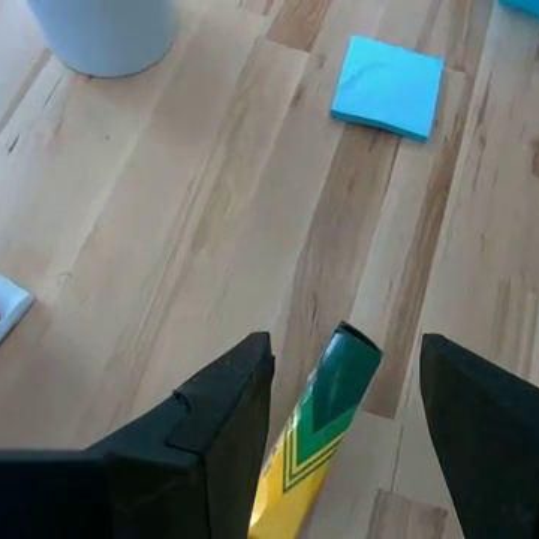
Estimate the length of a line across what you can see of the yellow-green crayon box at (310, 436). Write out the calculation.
Real size ≈ 2.7 cm
Edge pixels: (285, 425), (337, 449)
Size in pixels = √((337 − 285)² + (449 − 425)²) = 57 px
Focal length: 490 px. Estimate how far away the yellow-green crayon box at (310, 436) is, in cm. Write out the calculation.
Depth = focal length × real size / size in pixels = 490 × 2.7 / 57 = 23.2 cm
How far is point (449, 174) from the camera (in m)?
0.36
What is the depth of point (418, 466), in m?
0.30
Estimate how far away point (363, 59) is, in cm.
38.1
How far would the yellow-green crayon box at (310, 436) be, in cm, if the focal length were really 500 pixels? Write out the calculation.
Depth = focal length × real size / size in pixels = 500 × 2.7 / 57 = 23.7 cm
